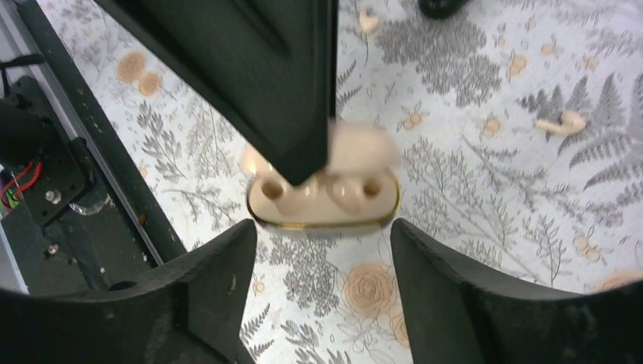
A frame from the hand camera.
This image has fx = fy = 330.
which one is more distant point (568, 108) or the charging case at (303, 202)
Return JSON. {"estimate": "point (568, 108)"}
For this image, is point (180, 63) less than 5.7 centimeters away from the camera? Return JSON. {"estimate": false}
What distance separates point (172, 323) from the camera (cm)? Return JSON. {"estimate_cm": 6.9}
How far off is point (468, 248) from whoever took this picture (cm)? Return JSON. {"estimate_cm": 24.5}
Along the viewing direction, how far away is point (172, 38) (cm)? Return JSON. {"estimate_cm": 8.1}
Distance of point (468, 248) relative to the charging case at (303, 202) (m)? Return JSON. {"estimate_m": 0.187}
